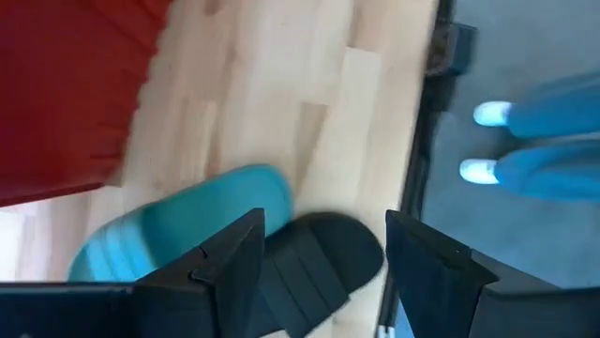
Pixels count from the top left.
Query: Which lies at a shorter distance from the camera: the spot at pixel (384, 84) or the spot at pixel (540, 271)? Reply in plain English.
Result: Looks like the spot at pixel (384, 84).
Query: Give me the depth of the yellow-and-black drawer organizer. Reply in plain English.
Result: The camera can't see the yellow-and-black drawer organizer from here.
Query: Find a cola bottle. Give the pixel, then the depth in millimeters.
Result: This photo doesn't show any cola bottle.
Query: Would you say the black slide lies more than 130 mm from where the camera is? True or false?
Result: True.
